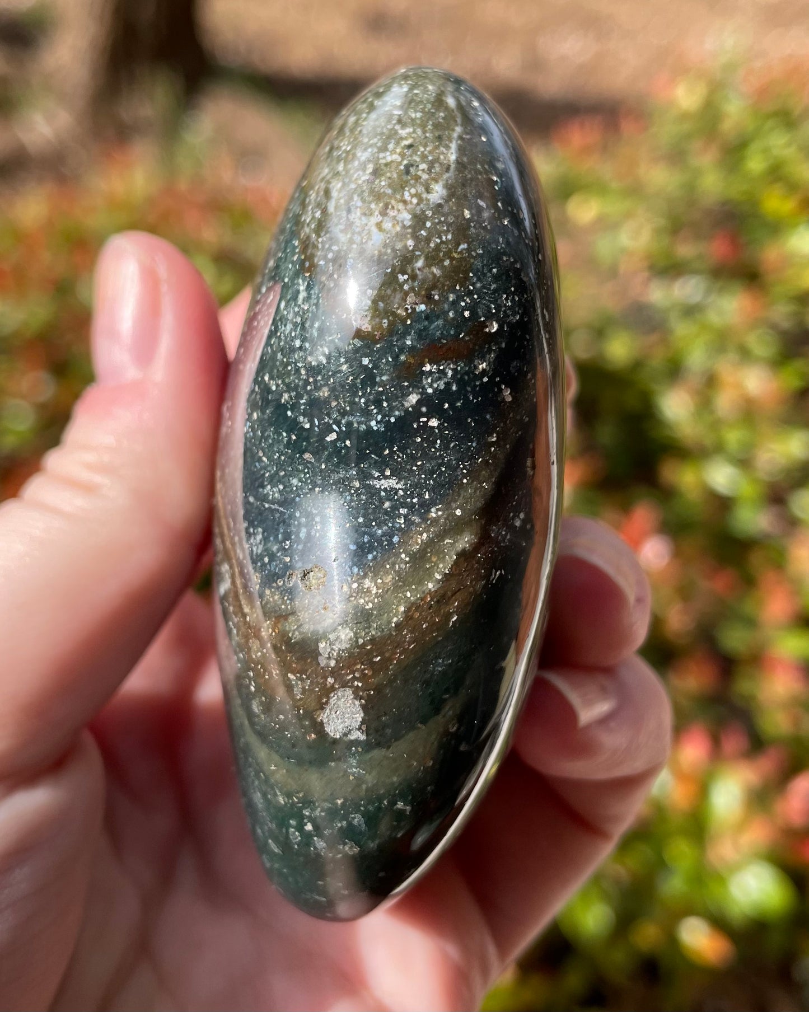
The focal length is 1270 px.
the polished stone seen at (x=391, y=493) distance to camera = 11.2 cm
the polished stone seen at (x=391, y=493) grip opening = 3.0 cm
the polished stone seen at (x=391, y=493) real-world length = 7.6 cm
